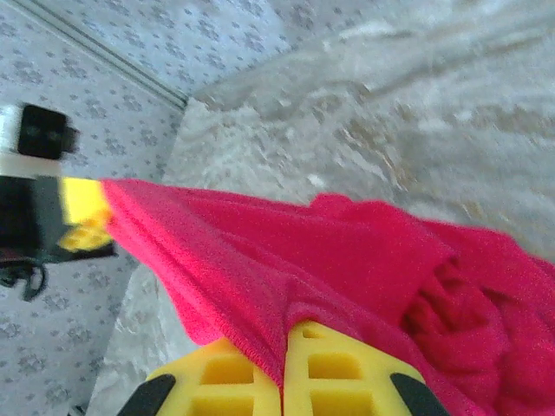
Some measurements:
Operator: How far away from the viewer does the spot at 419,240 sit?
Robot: 27.5 cm
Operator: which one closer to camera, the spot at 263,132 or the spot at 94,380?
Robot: the spot at 263,132
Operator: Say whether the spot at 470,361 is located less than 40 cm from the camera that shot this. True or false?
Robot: true
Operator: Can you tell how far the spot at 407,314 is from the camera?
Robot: 26.4 cm
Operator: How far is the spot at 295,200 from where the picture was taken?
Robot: 46.8 cm
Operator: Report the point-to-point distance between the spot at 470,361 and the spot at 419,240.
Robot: 9.3 cm
